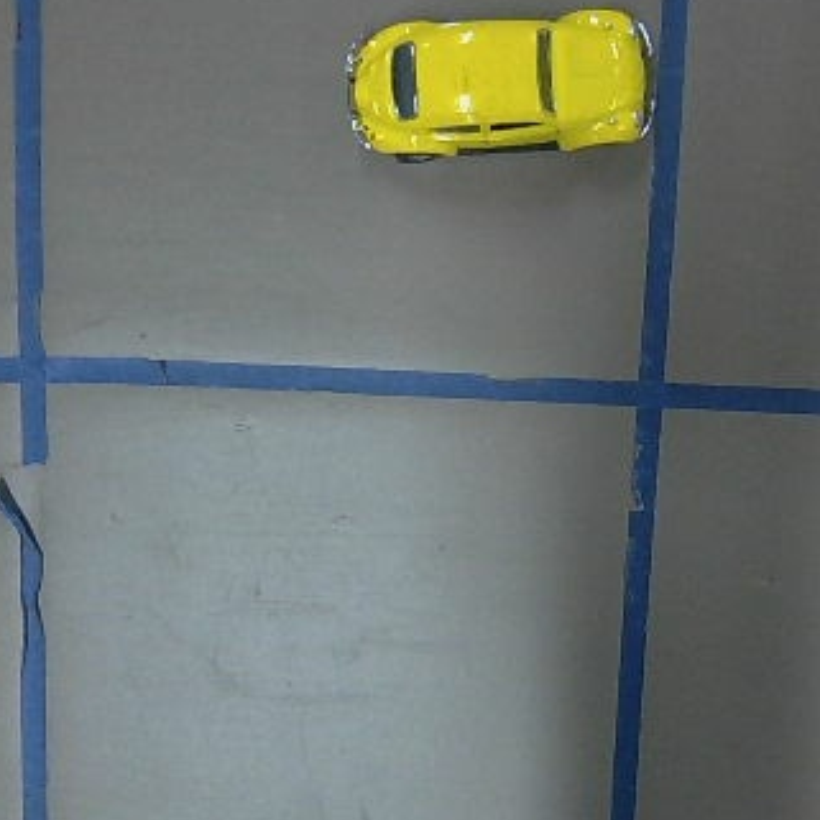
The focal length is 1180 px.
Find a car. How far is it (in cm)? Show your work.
Location: (565, 83)
Edges: (347, 95), (653, 74)
Size in pixels = sqrt((653 - 347)^2 + (95 - 74)^2) = 307 px
Real size: about 11.2 cm
Depth = focal length * real size / size in pixels = 1180 * 11.2 / 307 = 43.0 cm
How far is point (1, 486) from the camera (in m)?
0.467
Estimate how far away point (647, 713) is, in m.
0.483
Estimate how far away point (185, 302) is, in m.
0.457
